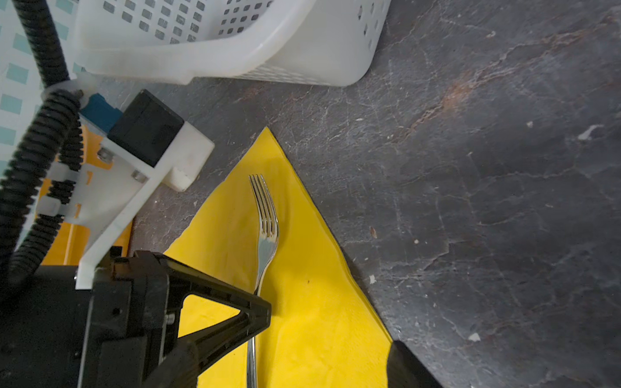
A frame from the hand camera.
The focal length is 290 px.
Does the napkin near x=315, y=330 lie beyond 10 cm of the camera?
Yes
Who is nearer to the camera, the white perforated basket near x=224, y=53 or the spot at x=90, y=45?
The white perforated basket near x=224, y=53
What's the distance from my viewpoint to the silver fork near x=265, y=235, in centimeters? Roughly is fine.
22 cm
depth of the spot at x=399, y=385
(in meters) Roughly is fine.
0.08 m
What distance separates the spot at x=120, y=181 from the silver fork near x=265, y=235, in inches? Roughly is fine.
4 in
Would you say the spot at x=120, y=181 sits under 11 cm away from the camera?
No
